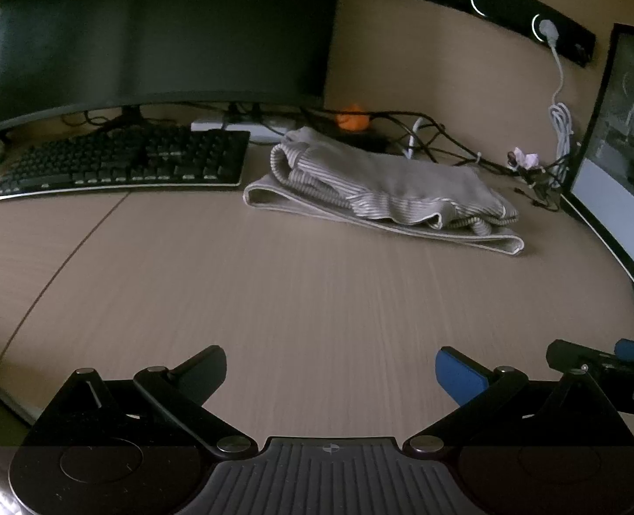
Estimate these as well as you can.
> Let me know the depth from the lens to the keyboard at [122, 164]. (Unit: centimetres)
36.1cm
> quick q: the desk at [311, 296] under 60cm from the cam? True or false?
True
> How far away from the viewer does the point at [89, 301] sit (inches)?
9.0in
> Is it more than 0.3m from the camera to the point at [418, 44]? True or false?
True
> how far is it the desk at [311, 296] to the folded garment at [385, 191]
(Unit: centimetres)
15.7cm
